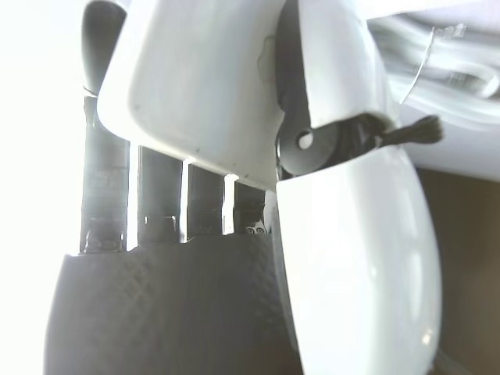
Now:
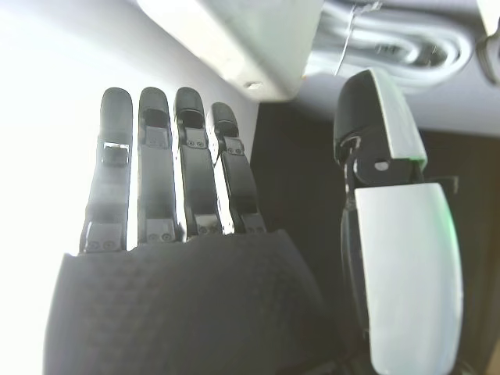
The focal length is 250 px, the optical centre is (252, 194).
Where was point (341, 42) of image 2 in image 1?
[414, 70]
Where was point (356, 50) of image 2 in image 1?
[429, 79]
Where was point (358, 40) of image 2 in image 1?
[434, 68]
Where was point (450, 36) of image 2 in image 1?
out of view
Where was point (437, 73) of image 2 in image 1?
out of view
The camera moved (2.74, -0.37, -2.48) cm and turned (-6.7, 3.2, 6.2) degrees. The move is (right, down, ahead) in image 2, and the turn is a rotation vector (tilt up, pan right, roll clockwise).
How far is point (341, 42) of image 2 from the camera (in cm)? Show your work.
Match in image 1: (414, 70)
Lens distortion: too large to triangulate
Depth ≈ 20.2 cm
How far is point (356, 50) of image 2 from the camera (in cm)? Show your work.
Match in image 1: (429, 79)
Lens distortion: too large to triangulate
Depth ≈ 20.7 cm
